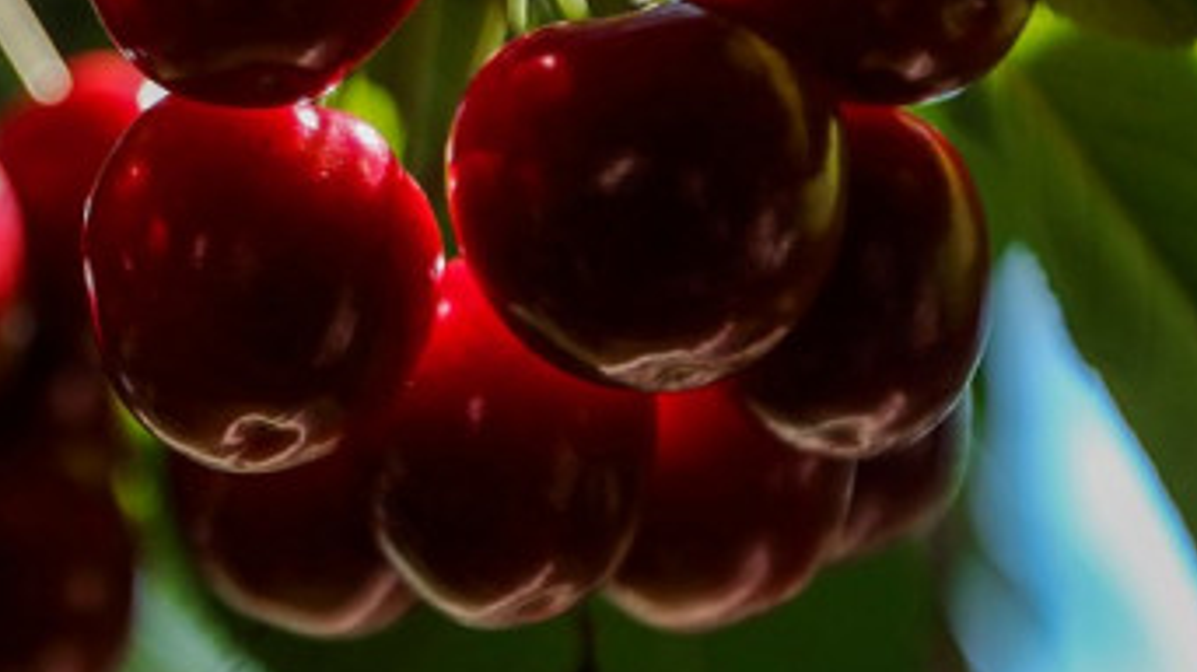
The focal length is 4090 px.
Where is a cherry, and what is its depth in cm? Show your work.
Pixel: (645, 194)
Endpoints: (456, 124), (831, 260)
Apparent size = sqrt((831 - 456)^2 + (260 - 124)^2) = 399 px
Actual size ≈ 2.6 cm
Distance = focal length * actual size / apparent size = 4090 * 2.6 / 399 = 26.7 cm
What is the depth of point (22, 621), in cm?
33.5
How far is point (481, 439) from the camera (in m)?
0.280
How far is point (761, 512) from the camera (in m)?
0.289
